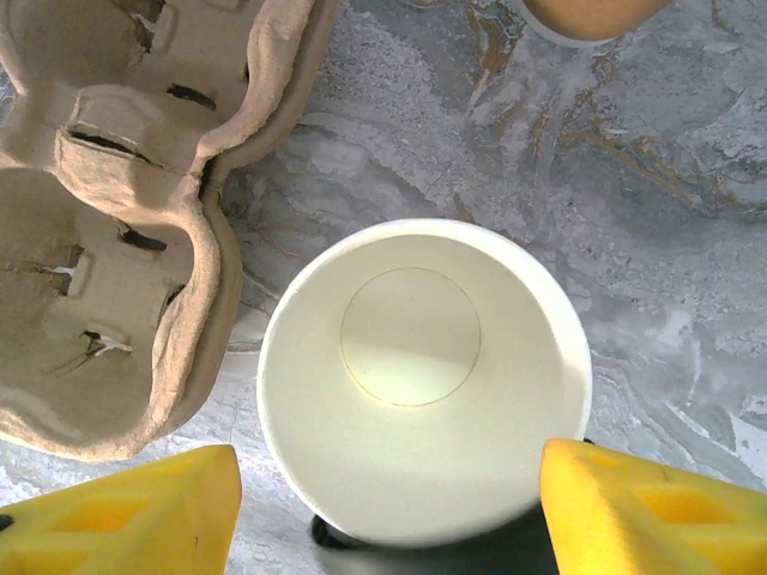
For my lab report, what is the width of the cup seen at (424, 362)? Around 8.6 centimeters
